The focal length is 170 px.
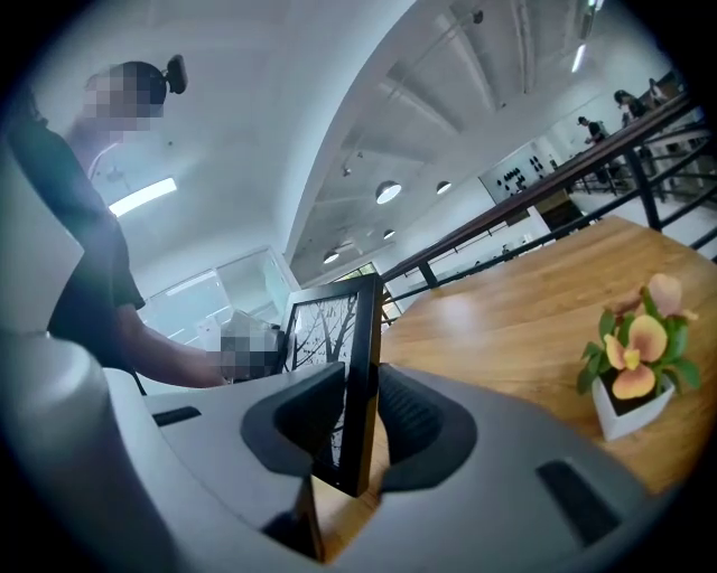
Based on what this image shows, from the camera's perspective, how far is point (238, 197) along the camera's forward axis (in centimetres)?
200.7

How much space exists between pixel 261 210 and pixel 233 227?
578mm

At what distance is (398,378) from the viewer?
0.084 meters

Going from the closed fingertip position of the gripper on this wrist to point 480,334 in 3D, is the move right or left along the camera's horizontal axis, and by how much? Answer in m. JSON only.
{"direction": "right", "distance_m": 0.289}

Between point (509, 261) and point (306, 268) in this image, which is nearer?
point (509, 261)

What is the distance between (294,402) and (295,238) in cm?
262.0

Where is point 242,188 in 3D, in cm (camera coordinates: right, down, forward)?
(-167.6, -132.2, 192.1)

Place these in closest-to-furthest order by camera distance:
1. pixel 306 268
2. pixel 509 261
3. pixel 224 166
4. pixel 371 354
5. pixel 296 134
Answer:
pixel 371 354
pixel 509 261
pixel 296 134
pixel 224 166
pixel 306 268

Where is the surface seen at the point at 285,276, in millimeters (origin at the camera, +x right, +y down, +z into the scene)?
(-1194, -77, 2521)

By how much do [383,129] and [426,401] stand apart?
3.916 m

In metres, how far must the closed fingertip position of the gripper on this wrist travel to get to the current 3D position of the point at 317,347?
0.036

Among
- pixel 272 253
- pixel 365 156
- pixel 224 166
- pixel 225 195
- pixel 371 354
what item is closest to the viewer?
pixel 371 354

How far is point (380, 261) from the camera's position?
6931 millimetres

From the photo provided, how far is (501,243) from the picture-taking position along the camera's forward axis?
12.884 ft

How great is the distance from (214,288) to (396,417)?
107.63 inches

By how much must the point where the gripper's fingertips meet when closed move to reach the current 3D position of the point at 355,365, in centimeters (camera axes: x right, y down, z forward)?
(0.3, 0.5, 0.4)

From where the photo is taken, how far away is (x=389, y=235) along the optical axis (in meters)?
6.386

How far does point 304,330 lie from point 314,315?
1.7 cm

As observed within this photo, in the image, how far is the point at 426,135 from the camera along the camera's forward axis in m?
3.163

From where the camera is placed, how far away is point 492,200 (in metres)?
4.128

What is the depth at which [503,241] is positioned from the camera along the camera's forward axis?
12.709 feet

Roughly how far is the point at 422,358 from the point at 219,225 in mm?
3031

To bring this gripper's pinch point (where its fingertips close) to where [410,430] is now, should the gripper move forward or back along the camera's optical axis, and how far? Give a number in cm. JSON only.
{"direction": "back", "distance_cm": 4.0}

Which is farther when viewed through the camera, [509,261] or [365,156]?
[365,156]

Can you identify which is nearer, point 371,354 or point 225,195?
point 371,354

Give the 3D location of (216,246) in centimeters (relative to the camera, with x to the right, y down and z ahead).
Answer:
(-208.3, -50.8, 197.8)

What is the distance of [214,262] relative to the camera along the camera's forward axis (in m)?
1.906
